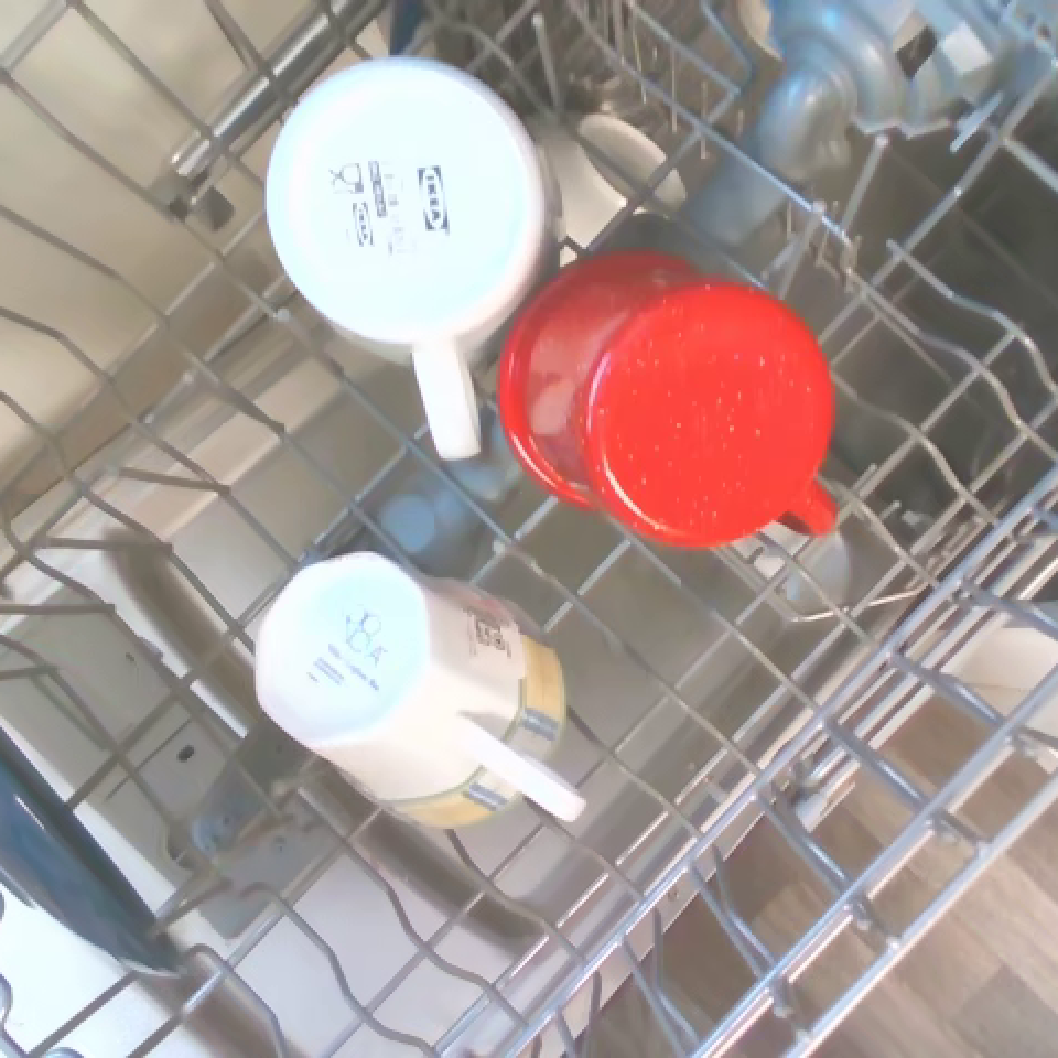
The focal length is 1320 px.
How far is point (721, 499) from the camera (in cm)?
39.2
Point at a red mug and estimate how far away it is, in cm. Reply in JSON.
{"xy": [664, 395], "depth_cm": 38.0}
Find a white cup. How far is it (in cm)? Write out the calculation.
Pixel: (411, 210)
Edges: (333, 323), (534, 150)
Apparent size = √((534 − 333)² + (323 − 150)²) = 265 px
True size ≈ 8.3 cm
Distance from the camera = focal length × true size ÷ apparent size = 1320 × 8.3 ÷ 265 = 41.3 cm
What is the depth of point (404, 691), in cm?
37.8
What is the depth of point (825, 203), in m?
0.500
